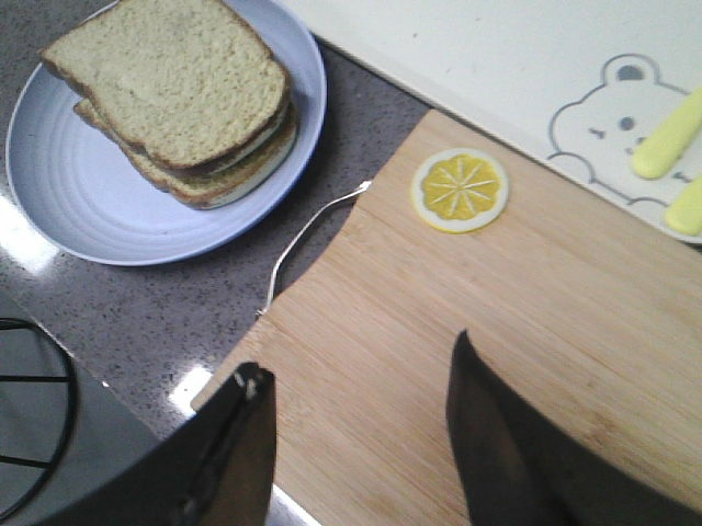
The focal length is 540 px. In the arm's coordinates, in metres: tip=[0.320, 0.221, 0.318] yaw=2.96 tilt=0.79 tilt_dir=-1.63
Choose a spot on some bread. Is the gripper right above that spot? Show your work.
Bread: pixel (179, 76)
Where the gripper would land: (405, 456)
Gap right in the image ≈ -0.125 m
Gap up in the image ≈ 0.222 m
Image right, in the arm's axes = (cos(yaw), sin(yaw)) = (cos(2.96), sin(2.96)) = (-0.984, 0.181)
Image up, in the arm's axes = (-sin(yaw), cos(yaw)) = (-0.181, -0.984)
Move = gap right × image right + gap up × image up = -0.125 × (-0.984, 0.181) + 0.222 × (-0.181, -0.984) = (0.083, -0.241) m
New position = tip + move = (0.320, 0.221) + (0.083, -0.241) = (0.403, -0.020) m
Length of the move = √(0.083² + (-0.241)²) = 0.255 m
Lined up (within 0.02 m)? 0.255 ≥ 0.02, so no
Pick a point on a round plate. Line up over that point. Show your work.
Round plate: pixel (77, 186)
Where the gripper would land: (405, 456)
Gap right in the image ≈ -0.222 m
Gap up in the image ≈ 0.186 m
Image right, in the arm's axes = (cos(yaw), sin(yaw)) = (cos(2.96), sin(2.96)) = (-0.984, 0.181)
Image up, in the arm's axes = (-sin(yaw), cos(yaw)) = (-0.181, -0.984)
Move = gap right × image right + gap up × image up = -0.222 × (-0.984, 0.181) + 0.186 × (-0.181, -0.984) = (0.185, -0.223) m
New position = tip + move = (0.320, 0.221) + (0.185, -0.223) = (0.505, -0.002) m
Length of the move = √(0.185² + (-0.223)²) = 0.290 m
Already lined up (within 0.02 m)? 0.290 ≥ 0.02, so no
